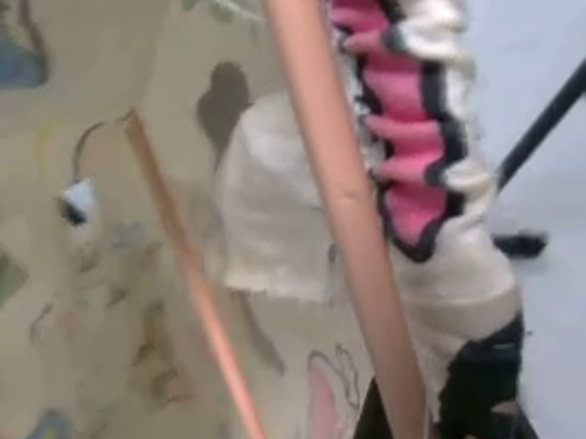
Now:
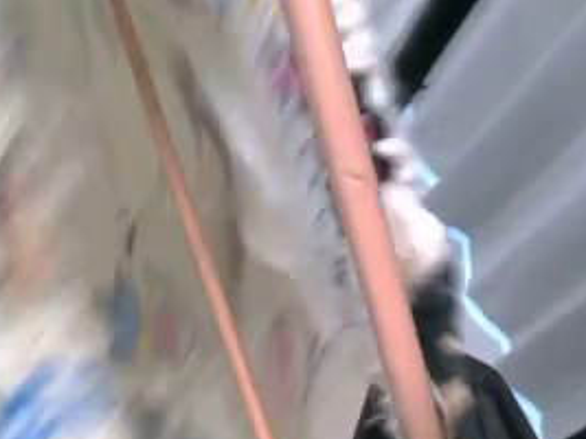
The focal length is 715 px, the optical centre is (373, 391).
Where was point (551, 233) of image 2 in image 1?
out of view
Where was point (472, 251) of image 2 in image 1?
out of view
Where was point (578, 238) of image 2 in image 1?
out of view
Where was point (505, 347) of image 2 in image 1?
out of view
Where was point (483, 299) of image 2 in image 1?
out of view
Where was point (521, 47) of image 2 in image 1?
out of view
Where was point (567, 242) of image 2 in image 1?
out of view
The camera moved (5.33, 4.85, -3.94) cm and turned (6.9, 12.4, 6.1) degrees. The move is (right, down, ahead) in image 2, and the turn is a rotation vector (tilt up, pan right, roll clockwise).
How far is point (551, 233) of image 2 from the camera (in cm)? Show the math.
Same point in image 1: out of view, so can't triangulate
Depth by eye: about 137.3 cm
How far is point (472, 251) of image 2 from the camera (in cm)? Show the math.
Same point in image 1: out of view, so can't triangulate
Depth by eye: about 151.1 cm
